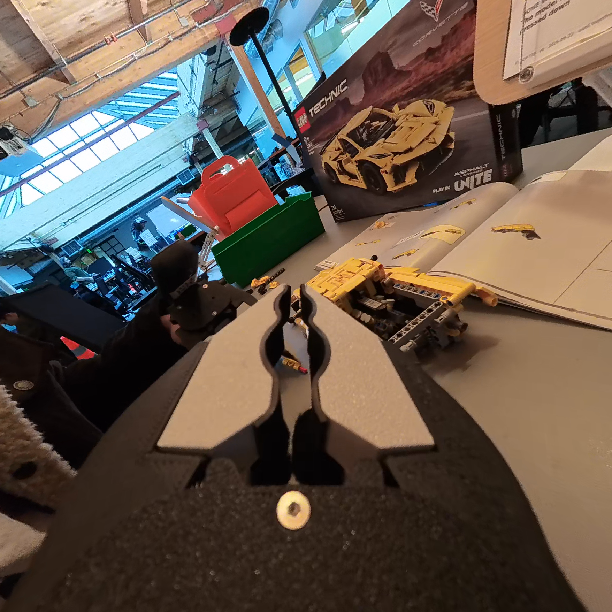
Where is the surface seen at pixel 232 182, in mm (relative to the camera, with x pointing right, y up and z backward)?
(-302, 494, -1146)

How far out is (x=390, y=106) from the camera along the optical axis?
0.468 m

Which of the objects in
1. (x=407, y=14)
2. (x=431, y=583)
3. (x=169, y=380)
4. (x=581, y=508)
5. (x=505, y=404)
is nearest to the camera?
(x=431, y=583)

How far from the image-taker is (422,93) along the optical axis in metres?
0.425

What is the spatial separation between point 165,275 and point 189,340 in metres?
0.082

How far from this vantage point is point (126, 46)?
393.9cm

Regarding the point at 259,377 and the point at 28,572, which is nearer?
the point at 28,572

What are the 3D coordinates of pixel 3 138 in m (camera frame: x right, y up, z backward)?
(-3.748, 2.057, -3.445)

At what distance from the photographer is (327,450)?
0.076 metres

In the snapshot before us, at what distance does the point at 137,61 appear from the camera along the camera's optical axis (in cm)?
412.0

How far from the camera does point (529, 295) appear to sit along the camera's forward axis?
9.18 inches

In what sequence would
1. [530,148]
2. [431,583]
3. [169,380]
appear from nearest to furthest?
[431,583] → [169,380] → [530,148]

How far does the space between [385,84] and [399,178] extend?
5.62 inches

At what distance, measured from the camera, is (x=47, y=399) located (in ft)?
0.956

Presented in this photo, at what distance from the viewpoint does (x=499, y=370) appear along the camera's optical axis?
0.202 metres

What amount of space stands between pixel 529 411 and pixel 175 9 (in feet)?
19.539

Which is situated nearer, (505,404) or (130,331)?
(505,404)

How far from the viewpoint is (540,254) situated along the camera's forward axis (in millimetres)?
256

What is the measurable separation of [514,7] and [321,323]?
414mm

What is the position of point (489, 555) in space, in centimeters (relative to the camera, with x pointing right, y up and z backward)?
(2.9, -3.9, -4.3)

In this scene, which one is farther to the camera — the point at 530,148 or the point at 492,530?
the point at 530,148

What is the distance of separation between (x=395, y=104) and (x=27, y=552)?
670 millimetres

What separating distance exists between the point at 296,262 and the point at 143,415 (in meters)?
0.592
